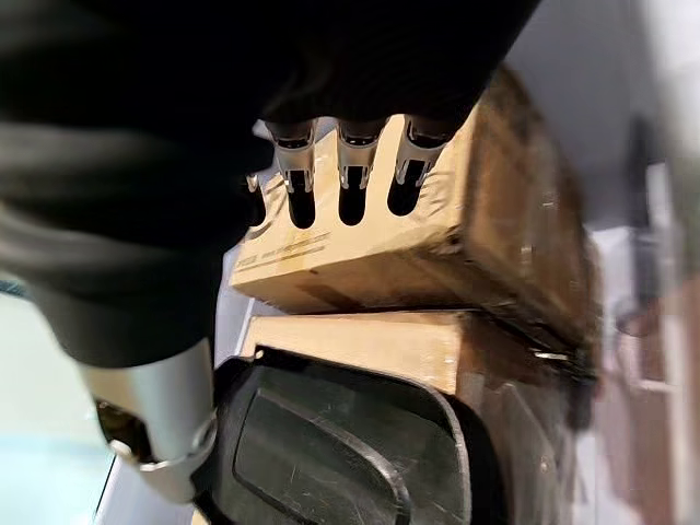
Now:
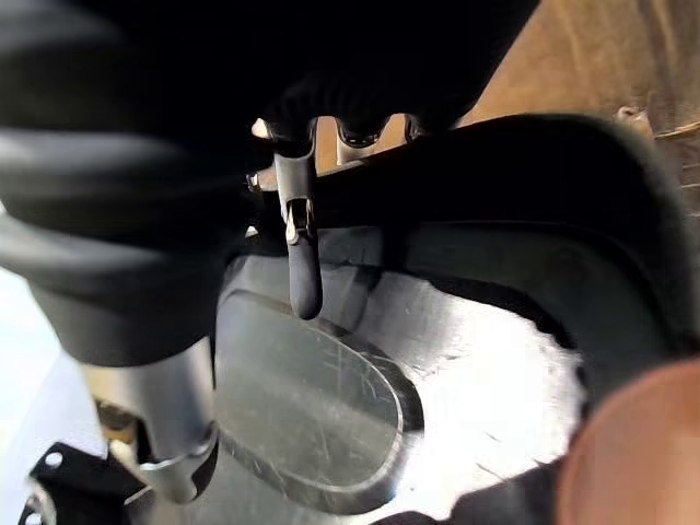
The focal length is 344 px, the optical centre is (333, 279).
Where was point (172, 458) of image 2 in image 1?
on the gripper
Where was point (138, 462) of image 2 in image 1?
on the gripper
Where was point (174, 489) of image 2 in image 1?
on the gripper
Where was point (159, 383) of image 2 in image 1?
on the gripper
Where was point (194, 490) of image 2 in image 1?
on the gripper
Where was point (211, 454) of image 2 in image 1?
on the gripper
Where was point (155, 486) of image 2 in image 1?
on the gripper
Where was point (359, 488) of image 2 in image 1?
out of view
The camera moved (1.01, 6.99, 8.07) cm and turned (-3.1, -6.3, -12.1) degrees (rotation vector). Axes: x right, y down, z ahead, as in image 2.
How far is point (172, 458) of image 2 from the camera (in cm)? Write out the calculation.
Same point in image 1: it moves with the camera, so can't triangulate
Depth by eye ≈ 7.2 cm
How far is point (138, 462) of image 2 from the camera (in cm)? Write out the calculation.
Same point in image 1: it moves with the camera, so can't triangulate
Depth by eye ≈ 7.0 cm
